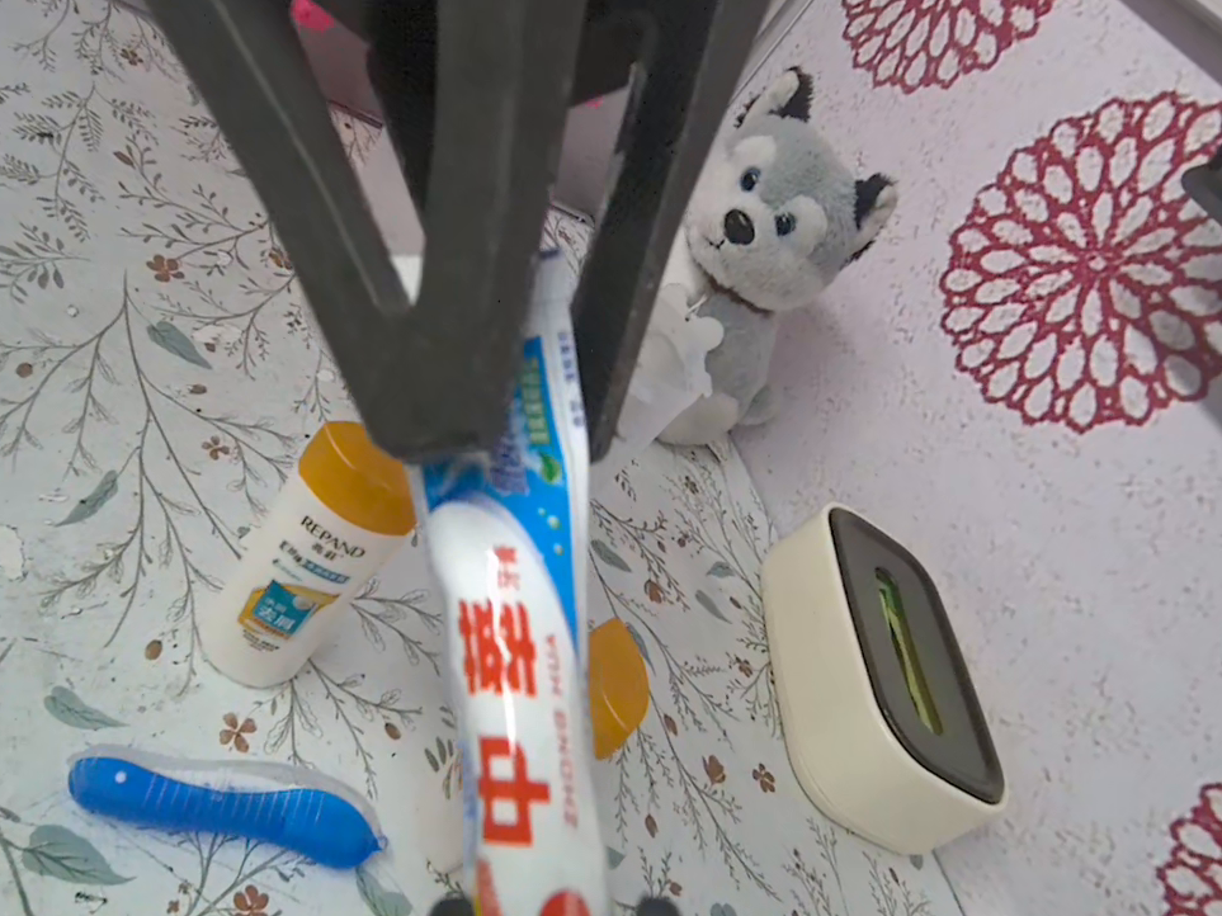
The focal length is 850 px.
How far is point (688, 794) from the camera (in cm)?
44.1
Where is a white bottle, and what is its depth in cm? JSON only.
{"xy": [331, 529], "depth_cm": 27.6}
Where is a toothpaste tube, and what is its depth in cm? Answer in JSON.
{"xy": [509, 497], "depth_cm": 9.4}
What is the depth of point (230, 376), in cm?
42.4
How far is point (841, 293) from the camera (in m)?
0.71
